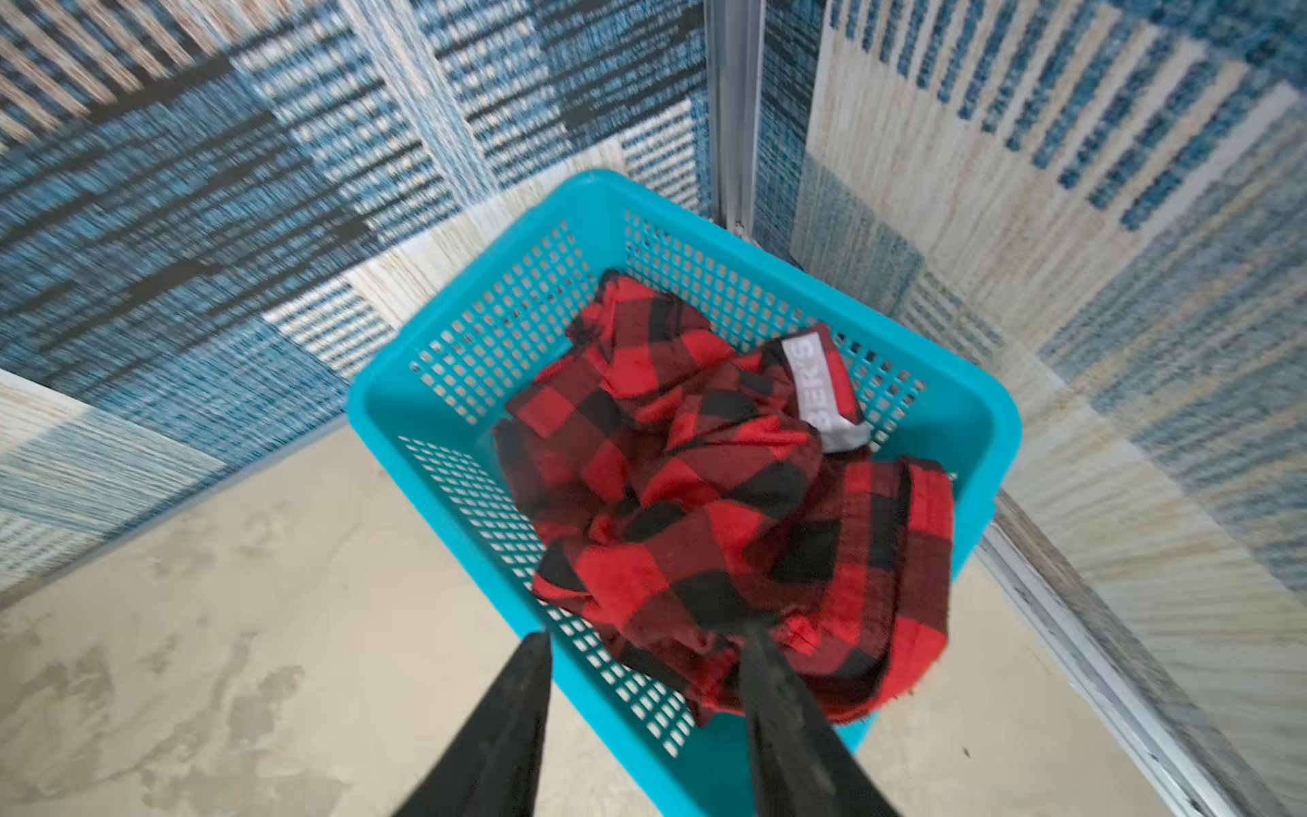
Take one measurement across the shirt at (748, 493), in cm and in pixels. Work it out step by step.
Physical size ≈ 21.7 cm
Edges: (618, 662), (846, 368)
Apparent size = √((846 - 618)² + (662 - 368)²) = 372 px
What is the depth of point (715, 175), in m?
0.46
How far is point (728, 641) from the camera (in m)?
0.18
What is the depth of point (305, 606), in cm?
36.9
